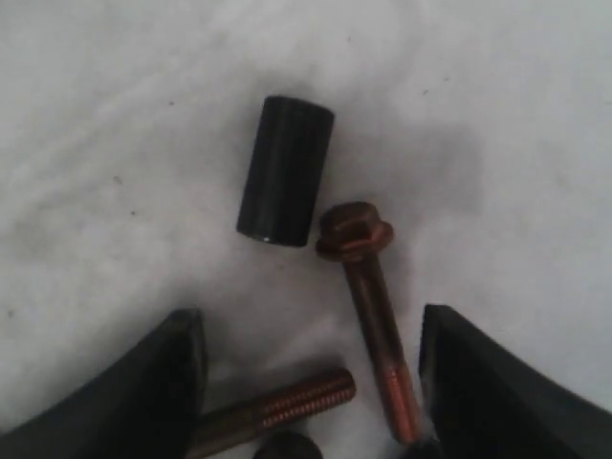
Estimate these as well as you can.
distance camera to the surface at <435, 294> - 0.149 m.
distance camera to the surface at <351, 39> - 0.125 m.
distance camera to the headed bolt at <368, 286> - 0.129 m.
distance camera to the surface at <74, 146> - 0.107 m.
